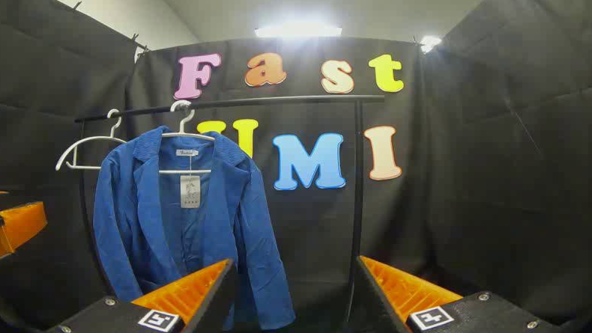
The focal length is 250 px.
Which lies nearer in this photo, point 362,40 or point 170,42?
point 362,40

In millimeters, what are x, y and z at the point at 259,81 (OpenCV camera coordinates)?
(-202, -528, 1237)

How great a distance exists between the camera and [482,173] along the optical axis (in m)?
0.772

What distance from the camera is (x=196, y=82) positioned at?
1.218 m

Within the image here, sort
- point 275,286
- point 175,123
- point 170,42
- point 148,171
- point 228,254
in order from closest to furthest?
1. point 148,171
2. point 228,254
3. point 275,286
4. point 175,123
5. point 170,42

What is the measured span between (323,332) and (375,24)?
11.650ft

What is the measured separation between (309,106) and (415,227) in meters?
0.929

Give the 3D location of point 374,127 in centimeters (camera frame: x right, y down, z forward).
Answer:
(41.6, -23.1, 120.9)

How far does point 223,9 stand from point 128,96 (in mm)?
1898

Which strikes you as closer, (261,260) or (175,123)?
(261,260)

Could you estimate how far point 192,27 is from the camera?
7.942 feet

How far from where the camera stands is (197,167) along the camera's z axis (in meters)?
0.569

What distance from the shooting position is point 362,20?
2.415m

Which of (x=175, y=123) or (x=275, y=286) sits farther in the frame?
(x=175, y=123)

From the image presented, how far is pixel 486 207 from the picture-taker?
0.724 meters

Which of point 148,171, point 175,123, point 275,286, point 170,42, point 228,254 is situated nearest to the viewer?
point 148,171

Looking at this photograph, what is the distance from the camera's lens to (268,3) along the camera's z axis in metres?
2.117

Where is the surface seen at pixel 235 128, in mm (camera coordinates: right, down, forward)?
(-315, -223, 1206)

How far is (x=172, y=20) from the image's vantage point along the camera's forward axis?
6.931ft

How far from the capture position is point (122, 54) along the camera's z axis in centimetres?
107.1

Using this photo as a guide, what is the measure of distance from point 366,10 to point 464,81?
7.016ft

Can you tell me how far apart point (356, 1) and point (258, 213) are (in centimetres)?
281.4

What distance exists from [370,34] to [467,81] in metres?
2.458
